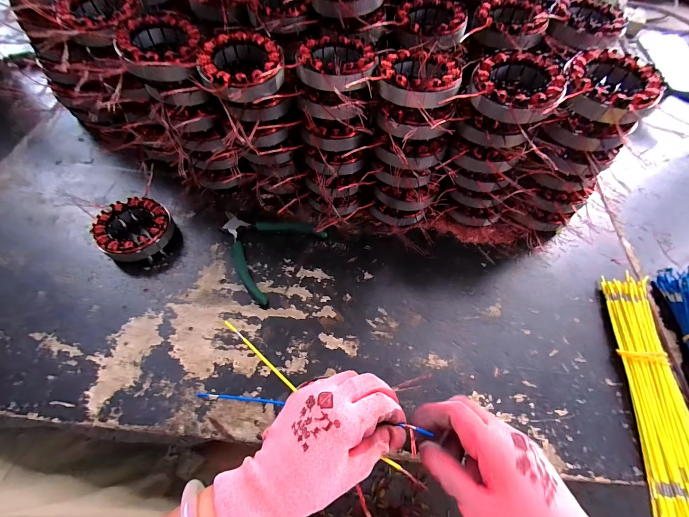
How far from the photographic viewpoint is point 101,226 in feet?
1.251

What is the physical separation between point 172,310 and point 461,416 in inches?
12.77

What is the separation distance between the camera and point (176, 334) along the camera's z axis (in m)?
0.345

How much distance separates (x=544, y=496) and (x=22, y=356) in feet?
1.600

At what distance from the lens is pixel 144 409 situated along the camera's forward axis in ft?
0.986

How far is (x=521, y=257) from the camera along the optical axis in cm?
41.3

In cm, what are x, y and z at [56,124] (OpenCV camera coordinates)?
(-46.6, -21.7, 49.4)

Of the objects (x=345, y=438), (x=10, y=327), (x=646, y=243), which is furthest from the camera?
(x=646, y=243)

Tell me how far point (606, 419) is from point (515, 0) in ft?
1.670

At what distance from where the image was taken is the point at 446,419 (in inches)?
9.63

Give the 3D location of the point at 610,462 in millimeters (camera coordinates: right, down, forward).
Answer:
(255, 195, 291)

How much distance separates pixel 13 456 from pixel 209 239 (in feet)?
1.010

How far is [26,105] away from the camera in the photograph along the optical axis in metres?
0.469

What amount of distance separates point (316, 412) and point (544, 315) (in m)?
0.305

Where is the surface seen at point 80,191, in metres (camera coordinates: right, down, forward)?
(-0.373, -0.094, 0.430)

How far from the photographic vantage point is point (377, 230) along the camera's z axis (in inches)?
17.08

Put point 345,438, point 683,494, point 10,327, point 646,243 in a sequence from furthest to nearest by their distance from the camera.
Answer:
point 646,243 → point 10,327 → point 683,494 → point 345,438

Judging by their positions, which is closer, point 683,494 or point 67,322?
point 683,494

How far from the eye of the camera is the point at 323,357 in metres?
0.337

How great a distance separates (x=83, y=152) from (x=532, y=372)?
0.710 metres

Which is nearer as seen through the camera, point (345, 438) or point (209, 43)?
point (345, 438)

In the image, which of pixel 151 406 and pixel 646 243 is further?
pixel 646 243

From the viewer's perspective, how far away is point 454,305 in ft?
1.243
